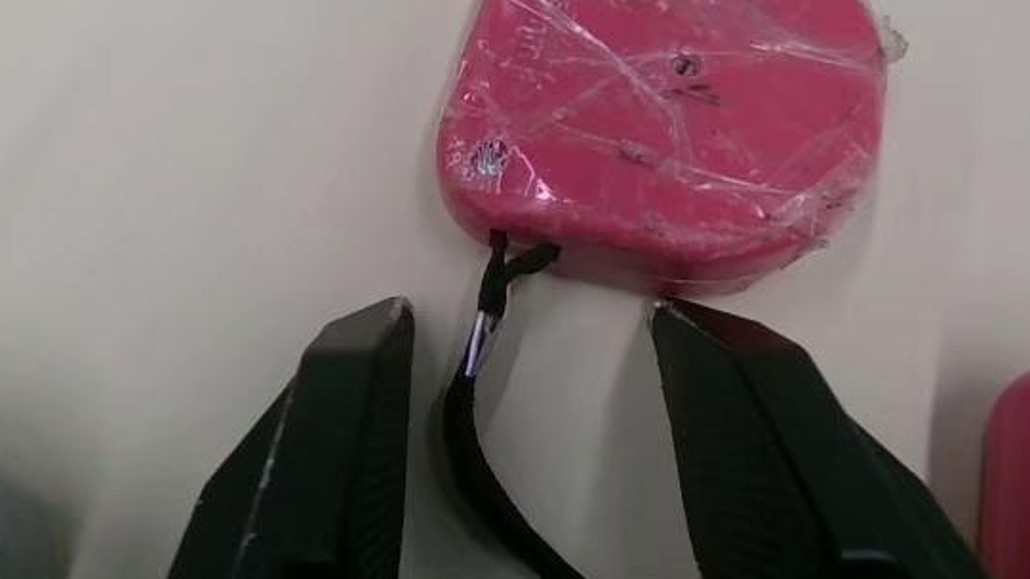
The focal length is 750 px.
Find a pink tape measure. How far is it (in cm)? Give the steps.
Pixel: (665, 117)
Edges: (465, 43), (876, 156)
Span in the image = sqrt((876 - 465)**2 + (156 - 43)**2) = 426 px
Real span ~ 5.9 cm
Depth = focal length * real span / span in the image = 750 * 5.9 / 426 = 10.4 cm
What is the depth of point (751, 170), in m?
0.096
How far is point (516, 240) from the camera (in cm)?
10.1
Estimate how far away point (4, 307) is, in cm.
10.5
